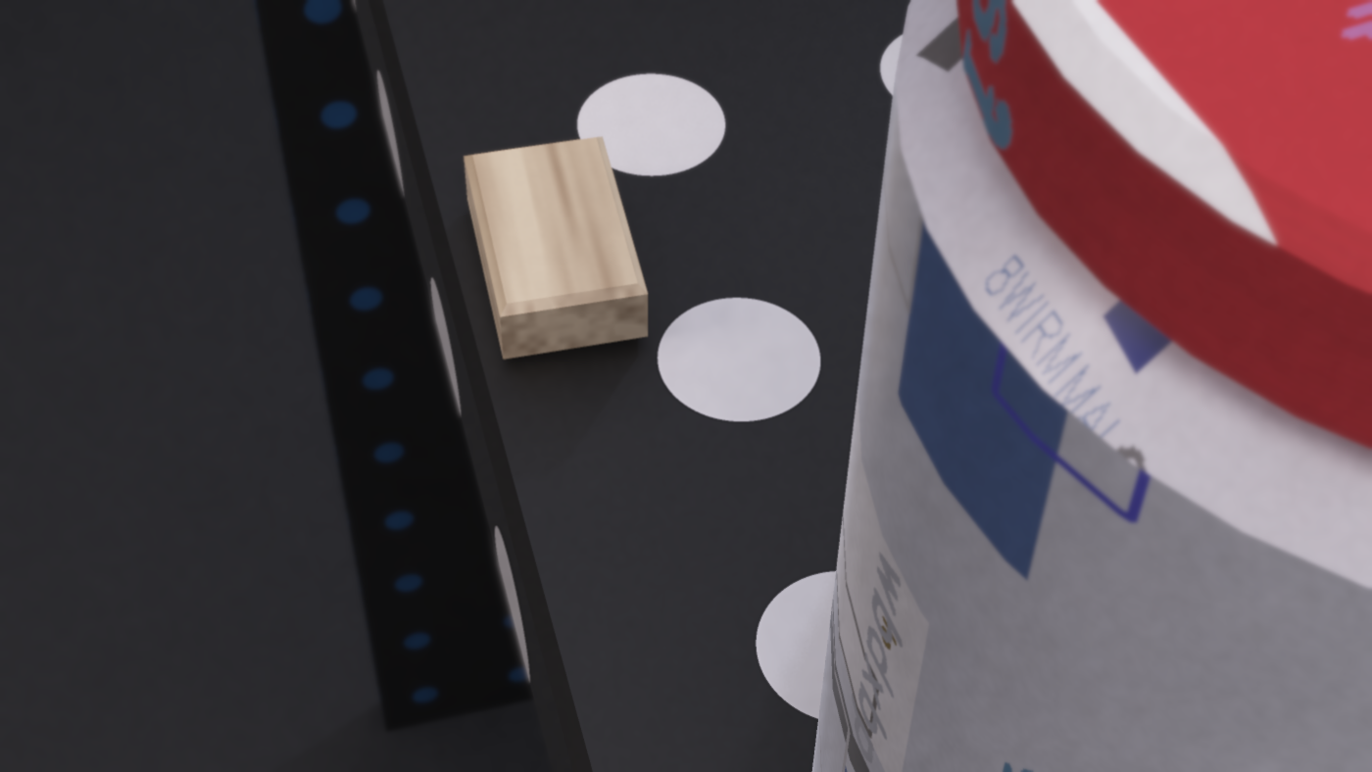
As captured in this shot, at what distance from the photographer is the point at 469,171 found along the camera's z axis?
297 mm

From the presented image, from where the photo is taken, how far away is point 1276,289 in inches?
4.48

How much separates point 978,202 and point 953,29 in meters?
0.016

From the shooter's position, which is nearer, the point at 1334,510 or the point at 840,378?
the point at 1334,510

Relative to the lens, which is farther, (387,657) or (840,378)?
(387,657)

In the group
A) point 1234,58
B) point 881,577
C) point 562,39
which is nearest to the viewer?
point 1234,58

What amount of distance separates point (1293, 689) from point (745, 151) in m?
0.195

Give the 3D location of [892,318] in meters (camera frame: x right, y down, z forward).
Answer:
(0.015, -0.005, 0.151)

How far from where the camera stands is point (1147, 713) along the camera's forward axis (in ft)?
0.458

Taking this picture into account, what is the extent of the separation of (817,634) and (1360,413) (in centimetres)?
14.9

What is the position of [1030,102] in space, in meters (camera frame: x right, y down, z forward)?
(0.020, -0.017, 0.125)

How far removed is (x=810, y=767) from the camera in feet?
0.815

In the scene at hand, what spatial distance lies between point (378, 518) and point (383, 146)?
9.63 inches

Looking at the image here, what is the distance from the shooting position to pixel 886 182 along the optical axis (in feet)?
0.498

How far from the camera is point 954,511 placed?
147 mm

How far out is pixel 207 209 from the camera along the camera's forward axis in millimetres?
1443

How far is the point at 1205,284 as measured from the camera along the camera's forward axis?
117 mm

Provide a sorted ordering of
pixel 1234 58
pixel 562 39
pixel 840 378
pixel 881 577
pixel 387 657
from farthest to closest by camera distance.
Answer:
pixel 387 657 > pixel 562 39 > pixel 840 378 > pixel 881 577 > pixel 1234 58

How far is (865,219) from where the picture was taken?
0.306 meters

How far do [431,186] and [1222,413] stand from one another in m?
0.201

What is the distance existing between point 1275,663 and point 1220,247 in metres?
0.029

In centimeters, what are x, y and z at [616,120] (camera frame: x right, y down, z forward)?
(-1.0, -4.0, 31.8)
